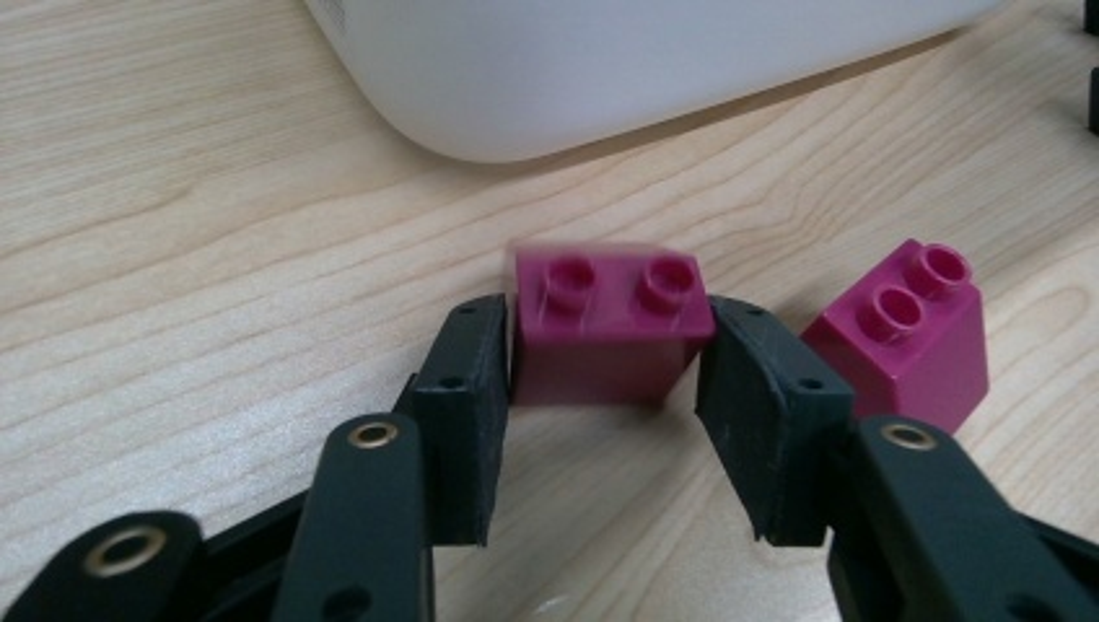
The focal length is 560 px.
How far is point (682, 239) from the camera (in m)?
0.139
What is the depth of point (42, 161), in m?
0.125
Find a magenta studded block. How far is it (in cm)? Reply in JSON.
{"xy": [898, 333], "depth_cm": 9.1}
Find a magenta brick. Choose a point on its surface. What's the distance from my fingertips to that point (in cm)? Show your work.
Where the fingertips would meet: at (601, 344), depth ≈ 11.2 cm
Magenta brick: at (613, 317), depth ≈ 8.5 cm
Forward = object depth - fingertip depth = 8.5 - 11.2 = -2.7 cm
Right of the fingertips ≈ -0.1 cm
Down from the fingertips ≈ -0.6 cm
Distance = √(forward² + right² + down²) = √((-2.7)² + (-0.1)² + (-0.6)²) = 2.8 cm
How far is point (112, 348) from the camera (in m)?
0.105
